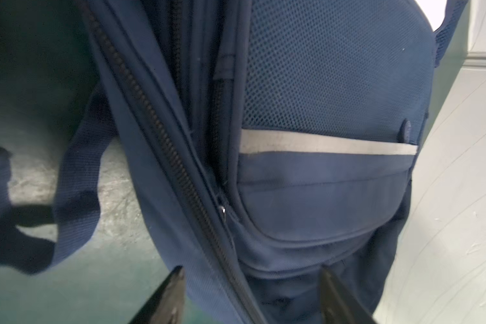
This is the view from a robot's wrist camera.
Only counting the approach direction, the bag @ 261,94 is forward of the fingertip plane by 33 millimetres.
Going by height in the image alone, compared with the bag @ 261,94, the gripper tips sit lower.
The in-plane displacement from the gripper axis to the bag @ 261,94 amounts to 6 millimetres to the right and 69 millimetres up.
